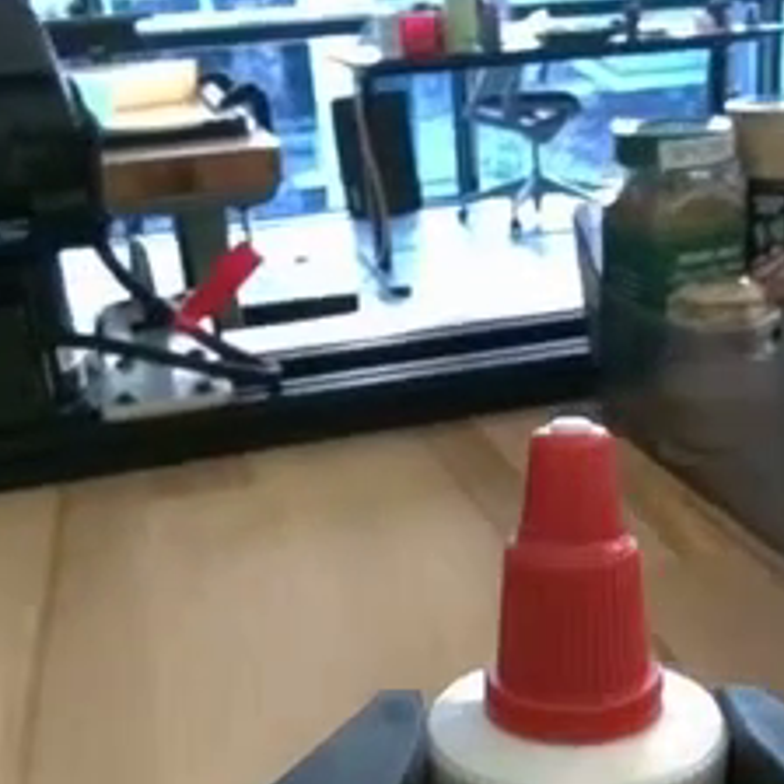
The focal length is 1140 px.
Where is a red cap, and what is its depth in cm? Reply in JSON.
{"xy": [572, 617], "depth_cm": 8.8}
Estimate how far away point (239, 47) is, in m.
3.29
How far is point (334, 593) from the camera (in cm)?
34.7
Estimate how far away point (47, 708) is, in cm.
29.8
